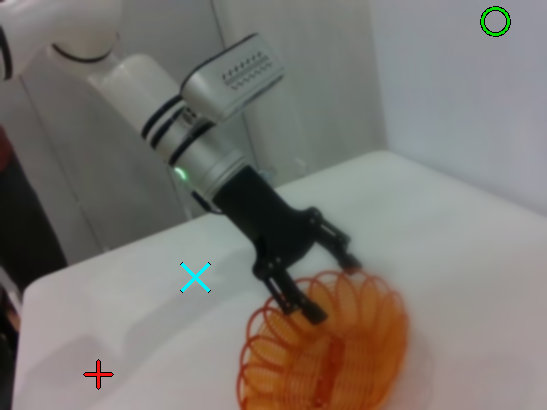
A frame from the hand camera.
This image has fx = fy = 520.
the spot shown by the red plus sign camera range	52.6 centimeters
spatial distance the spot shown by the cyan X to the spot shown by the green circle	45.6 centimeters
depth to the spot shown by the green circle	57.1 centimeters
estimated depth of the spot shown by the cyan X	65.1 centimeters
